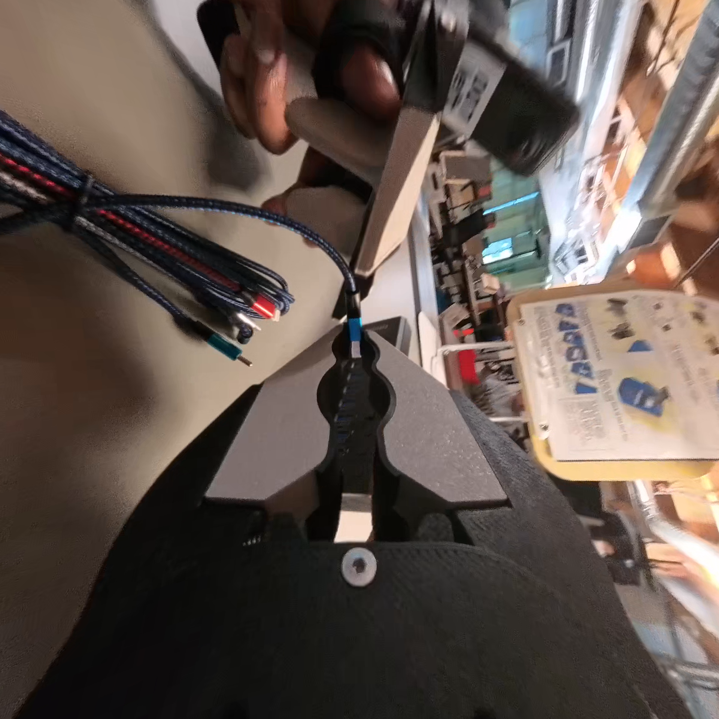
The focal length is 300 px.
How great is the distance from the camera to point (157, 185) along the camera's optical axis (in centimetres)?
13.5

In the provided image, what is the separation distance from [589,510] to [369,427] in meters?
1.87

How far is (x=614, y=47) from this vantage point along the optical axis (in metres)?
3.81

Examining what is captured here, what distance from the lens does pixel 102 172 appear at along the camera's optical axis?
11.6 centimetres

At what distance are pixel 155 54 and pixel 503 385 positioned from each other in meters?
2.79

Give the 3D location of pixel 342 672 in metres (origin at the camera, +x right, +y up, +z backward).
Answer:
(-0.002, -0.042, -0.040)

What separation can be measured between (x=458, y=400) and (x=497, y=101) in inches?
7.42

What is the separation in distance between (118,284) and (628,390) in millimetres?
635

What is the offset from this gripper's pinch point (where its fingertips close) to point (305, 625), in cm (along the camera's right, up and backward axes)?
(-0.7, -5.2, 11.0)

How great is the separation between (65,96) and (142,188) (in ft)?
0.11

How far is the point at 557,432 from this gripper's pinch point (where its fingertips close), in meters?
0.48

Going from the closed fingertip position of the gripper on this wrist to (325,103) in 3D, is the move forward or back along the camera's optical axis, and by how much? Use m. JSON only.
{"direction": "back", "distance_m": 0.032}

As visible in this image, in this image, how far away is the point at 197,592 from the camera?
1.86 inches

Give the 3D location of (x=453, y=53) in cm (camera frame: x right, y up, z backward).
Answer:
(3.6, 11.6, -11.5)

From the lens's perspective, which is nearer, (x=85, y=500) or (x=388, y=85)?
(x=85, y=500)

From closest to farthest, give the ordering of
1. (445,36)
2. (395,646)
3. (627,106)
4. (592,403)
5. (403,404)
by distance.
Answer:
(395,646)
(403,404)
(445,36)
(592,403)
(627,106)

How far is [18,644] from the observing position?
7.9cm

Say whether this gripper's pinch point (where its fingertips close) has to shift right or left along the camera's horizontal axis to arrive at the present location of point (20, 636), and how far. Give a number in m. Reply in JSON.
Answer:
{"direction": "left", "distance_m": 0.088}

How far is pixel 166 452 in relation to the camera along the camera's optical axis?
0.12 meters

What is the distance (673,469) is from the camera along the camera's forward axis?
437 mm

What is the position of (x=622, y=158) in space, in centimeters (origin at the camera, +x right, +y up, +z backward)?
(405.0, 309.9, -464.4)

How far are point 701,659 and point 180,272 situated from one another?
6671mm

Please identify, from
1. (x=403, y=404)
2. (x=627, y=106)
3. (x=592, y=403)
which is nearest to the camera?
(x=403, y=404)

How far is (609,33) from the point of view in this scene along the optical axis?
379.6cm

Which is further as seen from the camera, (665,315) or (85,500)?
(665,315)

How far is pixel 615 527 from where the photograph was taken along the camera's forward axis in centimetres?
137.1

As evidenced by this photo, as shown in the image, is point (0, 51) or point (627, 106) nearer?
point (0, 51)
